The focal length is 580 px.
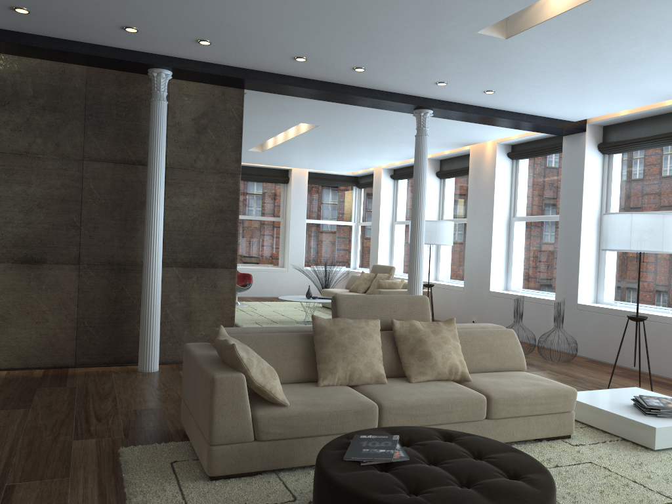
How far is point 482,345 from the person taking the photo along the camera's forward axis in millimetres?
4448

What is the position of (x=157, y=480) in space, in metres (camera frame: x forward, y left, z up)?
(3.07, 0.94, -1.21)

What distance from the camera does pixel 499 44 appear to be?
15.6 ft

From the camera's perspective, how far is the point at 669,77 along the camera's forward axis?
17.8 ft

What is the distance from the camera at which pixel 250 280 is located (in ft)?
38.1

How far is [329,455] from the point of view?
103 inches

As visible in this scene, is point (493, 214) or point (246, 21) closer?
point (246, 21)

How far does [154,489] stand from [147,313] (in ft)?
9.23

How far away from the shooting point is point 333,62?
543cm

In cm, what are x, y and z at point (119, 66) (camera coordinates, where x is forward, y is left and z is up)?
(551, 205, 175)

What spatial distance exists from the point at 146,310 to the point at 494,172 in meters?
5.90

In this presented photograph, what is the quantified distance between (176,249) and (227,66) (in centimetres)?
189

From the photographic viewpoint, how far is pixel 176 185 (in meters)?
5.93

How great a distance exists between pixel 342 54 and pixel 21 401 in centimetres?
387

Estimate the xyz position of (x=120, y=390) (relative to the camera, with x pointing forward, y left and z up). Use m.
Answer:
(4.90, 1.81, -1.16)

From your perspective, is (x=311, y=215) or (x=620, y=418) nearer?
(x=620, y=418)

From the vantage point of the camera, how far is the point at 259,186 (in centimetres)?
1361

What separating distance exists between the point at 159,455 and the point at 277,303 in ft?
28.2

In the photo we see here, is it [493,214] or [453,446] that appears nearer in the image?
[453,446]

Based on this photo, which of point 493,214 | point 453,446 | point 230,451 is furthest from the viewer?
point 493,214

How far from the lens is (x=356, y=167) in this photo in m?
12.8

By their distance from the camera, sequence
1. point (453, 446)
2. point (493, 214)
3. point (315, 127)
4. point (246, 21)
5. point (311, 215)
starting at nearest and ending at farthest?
point (453, 446) < point (246, 21) < point (315, 127) < point (493, 214) < point (311, 215)

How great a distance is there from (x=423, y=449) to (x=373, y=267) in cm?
857
